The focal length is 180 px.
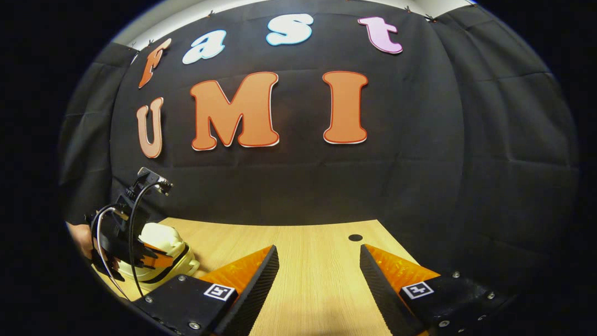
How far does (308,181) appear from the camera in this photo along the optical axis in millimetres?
639

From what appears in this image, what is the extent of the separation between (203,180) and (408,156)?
835mm

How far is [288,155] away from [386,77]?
515 mm

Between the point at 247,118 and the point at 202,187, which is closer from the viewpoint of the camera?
the point at 247,118

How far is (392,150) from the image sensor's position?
23.90 inches

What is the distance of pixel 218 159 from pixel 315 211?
1.433 feet

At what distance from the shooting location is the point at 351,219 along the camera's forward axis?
0.686m

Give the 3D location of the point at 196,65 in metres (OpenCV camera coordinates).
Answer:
(-0.448, -0.488, 0.530)

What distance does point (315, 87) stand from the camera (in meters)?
0.554

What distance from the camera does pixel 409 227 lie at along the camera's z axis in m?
0.673

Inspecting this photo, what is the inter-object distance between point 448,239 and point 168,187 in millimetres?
982

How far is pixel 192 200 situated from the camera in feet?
2.191

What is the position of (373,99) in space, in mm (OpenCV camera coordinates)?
(269, -289, 562)

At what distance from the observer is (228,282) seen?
0.081 metres

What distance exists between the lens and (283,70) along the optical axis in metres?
0.539

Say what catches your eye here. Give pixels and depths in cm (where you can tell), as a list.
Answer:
- bare table [314, 298]: 29.8 cm
- suitcase [173, 251]

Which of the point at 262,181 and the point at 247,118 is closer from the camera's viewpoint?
the point at 247,118
